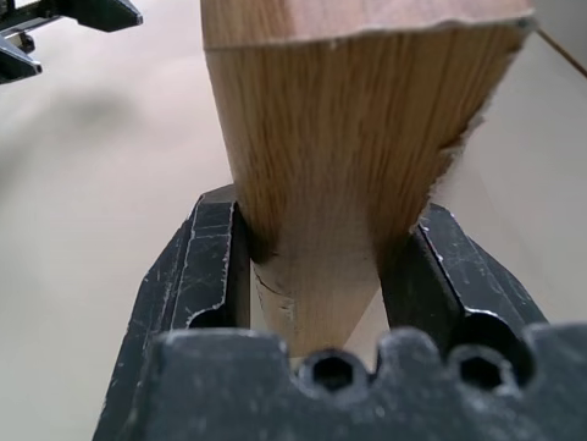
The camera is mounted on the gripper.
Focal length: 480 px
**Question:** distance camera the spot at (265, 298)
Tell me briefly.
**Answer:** 11.4 cm from the camera.

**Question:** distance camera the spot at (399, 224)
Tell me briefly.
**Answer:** 7.2 cm from the camera.

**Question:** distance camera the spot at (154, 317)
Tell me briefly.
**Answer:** 6.4 cm from the camera.

